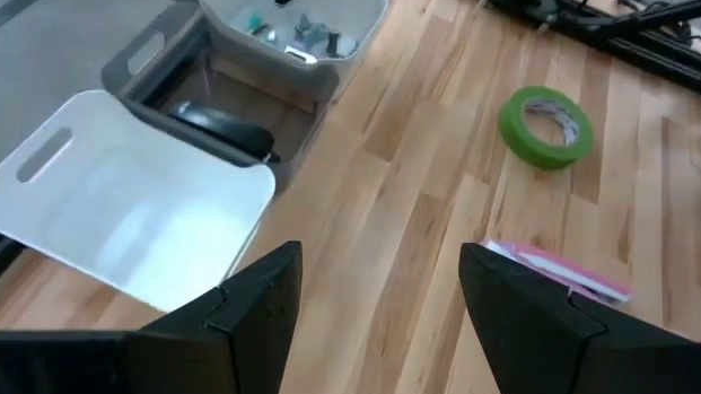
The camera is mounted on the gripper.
Which is the far one, the surface at (174, 112) or the surface at (479, 79)?
surface at (479, 79)
what depth is the surface at (645, 159) at
Report lengths in metres. Round it. Leave out the unit.
0.52
If I drew a straight line from the surface at (554, 159) to the surface at (645, 159), how long would it be? Report lengths in metres. Round it. Leave out the unit.
0.17
Which of the two, the surface at (259, 323) or the surface at (351, 14), is further from the camera?
surface at (351, 14)
camera to the surface at (522, 51) distance pls
Report lengths in metres. Round it. Leave out the unit.
0.58
What's the z-distance of the surface at (554, 159) from the camera? Report lengths in metres. Round it. Leave out the unit.
0.47
how far is it the surface at (259, 323) to the surface at (351, 14)
Report lengths in metres. Round it. Leave out the unit.
0.50
